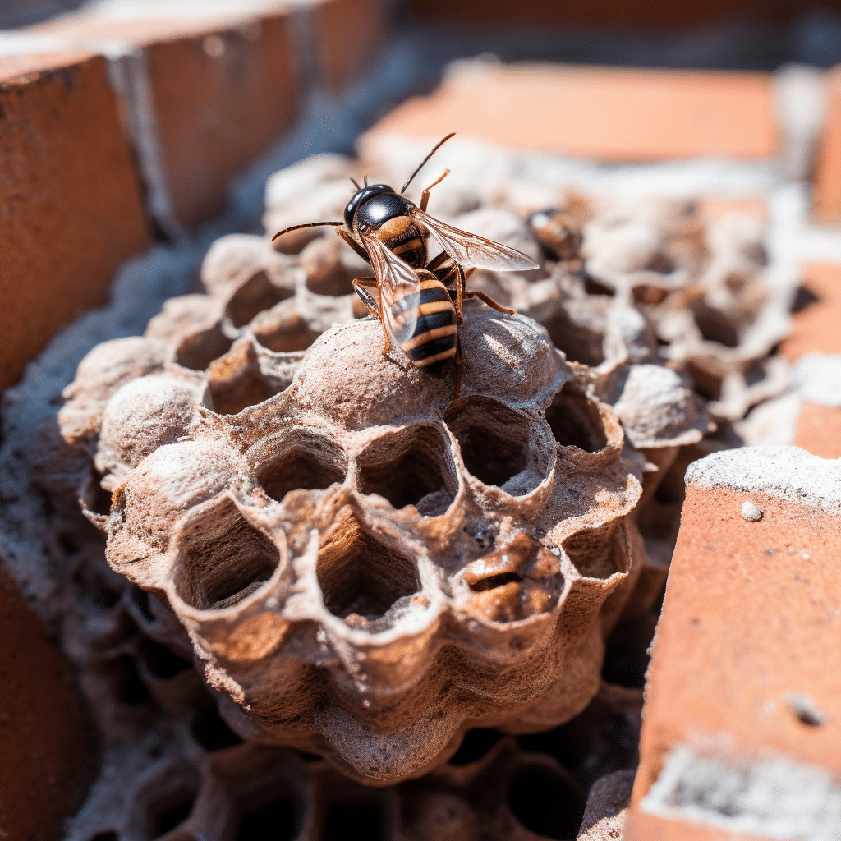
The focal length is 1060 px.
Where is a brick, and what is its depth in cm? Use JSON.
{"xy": [599, 112], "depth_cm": 18.0}
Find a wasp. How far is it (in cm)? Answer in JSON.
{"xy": [411, 273], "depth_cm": 8.0}
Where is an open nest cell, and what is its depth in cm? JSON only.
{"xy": [222, 558], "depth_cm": 7.9}
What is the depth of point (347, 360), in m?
0.078
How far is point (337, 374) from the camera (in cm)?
7.7
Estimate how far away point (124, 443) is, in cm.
8.2
